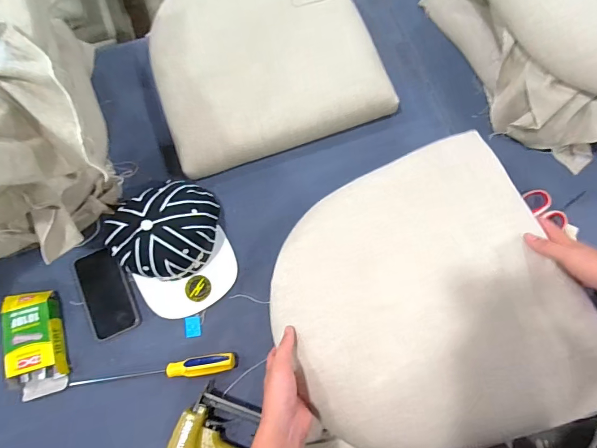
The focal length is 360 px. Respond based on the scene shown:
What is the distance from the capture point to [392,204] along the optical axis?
58.8 centimetres

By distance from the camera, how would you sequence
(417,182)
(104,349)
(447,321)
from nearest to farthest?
1. (447,321)
2. (417,182)
3. (104,349)

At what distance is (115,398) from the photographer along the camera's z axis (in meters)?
0.657

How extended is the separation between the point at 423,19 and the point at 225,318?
0.803 metres

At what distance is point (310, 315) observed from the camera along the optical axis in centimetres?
56.2

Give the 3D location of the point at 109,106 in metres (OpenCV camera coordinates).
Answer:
(-0.392, -0.246, 0.794)

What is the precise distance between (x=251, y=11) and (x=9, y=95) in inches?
18.13

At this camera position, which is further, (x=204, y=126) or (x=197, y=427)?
(x=204, y=126)

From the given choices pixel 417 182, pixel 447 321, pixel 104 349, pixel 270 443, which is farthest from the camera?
pixel 104 349

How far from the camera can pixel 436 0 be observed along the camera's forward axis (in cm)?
79.0

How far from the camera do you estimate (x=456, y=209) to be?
563 millimetres

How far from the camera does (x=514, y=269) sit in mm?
502

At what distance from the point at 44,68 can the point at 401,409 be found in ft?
2.094

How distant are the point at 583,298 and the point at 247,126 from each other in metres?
0.622

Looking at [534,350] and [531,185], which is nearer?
[534,350]

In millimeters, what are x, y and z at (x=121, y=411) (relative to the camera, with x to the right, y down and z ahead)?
(-305, 327, 652)

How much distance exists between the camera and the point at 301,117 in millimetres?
718

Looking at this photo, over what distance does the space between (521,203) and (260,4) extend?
0.632 metres

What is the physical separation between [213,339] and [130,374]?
15.8 cm

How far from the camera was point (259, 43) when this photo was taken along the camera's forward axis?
28.43 inches

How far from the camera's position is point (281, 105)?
0.710 metres

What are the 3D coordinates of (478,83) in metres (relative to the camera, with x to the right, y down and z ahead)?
(0.398, -0.309, 0.762)

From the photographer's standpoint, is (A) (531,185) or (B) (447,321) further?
(A) (531,185)
